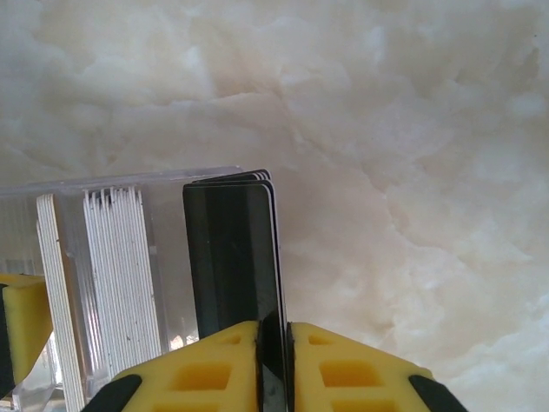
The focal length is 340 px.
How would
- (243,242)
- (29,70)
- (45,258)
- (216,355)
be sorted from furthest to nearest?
1. (29,70)
2. (45,258)
3. (243,242)
4. (216,355)

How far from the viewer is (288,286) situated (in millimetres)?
174

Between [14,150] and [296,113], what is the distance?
0.459 ft

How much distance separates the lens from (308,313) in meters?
0.175

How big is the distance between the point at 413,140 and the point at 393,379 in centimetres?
13.2

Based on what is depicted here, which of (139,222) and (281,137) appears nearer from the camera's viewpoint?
(139,222)

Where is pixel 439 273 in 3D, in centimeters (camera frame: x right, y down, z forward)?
(8.5, 3.4, 17.3)

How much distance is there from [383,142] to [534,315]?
0.121 meters

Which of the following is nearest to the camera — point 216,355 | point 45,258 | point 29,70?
point 216,355

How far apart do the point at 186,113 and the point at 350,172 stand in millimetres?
85

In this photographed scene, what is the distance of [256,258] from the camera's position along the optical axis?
9.3 centimetres

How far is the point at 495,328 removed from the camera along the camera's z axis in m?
0.176

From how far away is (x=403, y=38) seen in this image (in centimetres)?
16.2

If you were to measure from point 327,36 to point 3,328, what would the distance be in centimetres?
17.3

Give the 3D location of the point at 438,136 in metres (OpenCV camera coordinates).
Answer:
(0.080, -0.034, 0.167)

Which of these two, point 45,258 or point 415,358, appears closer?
point 45,258

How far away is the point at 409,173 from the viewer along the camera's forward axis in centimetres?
16.8

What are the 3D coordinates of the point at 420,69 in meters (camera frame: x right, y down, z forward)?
(0.070, -0.065, 0.164)

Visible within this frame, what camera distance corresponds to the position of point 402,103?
0.542ft

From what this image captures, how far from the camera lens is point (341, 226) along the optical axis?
6.72 inches

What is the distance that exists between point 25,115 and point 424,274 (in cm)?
21.3

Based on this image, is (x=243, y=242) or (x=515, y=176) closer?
(x=243, y=242)

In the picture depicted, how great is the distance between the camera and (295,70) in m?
0.164
